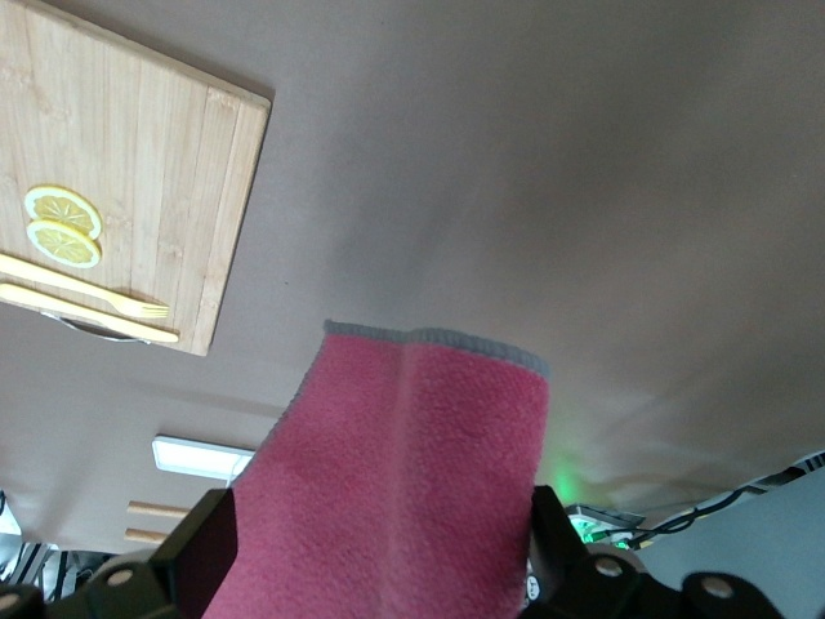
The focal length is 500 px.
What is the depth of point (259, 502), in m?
0.156
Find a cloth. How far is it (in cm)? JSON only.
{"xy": [398, 490], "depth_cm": 14.6}
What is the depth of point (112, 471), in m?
0.899
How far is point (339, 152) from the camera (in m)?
0.400
